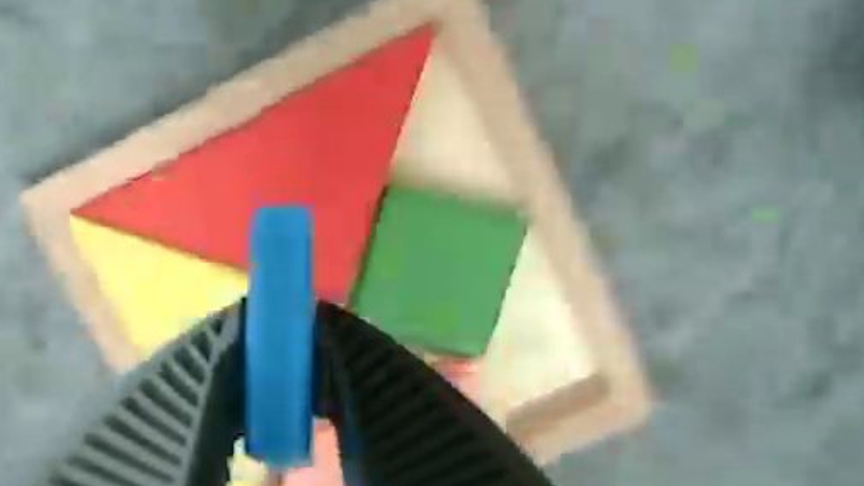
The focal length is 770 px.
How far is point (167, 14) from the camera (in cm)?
17.4
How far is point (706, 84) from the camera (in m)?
0.17
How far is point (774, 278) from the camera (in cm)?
18.2
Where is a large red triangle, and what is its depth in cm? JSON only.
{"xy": [292, 159], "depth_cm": 17.4}
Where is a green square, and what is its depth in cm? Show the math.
Pixel: (440, 271)
Edges: (369, 247), (506, 290)
Span in pixels = √((506 − 369)² + (290 − 247)²) = 144 px
True span ≈ 3.5 cm
Depth = focal length × true span ÷ span in pixels = 770 × 3.5 ÷ 144 = 18.7 cm
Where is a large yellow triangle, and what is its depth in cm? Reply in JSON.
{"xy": [149, 289], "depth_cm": 18.7}
